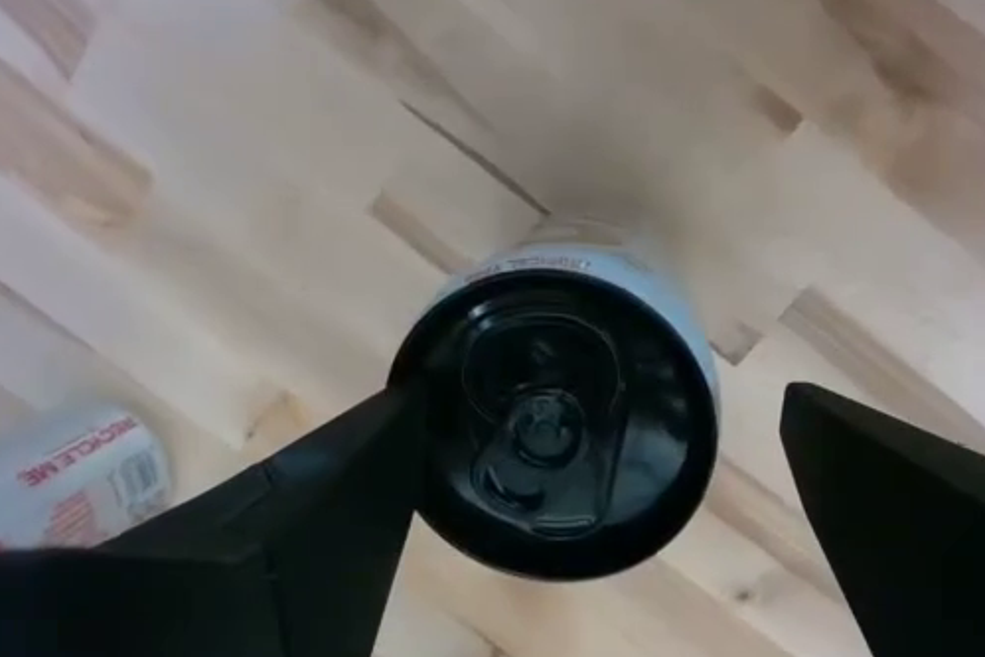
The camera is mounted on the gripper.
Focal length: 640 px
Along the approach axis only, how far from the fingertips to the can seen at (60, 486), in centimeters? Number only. 10
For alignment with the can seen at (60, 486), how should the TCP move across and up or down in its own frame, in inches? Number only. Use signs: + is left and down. (8, 4)
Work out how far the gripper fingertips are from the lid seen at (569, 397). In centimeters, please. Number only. 1
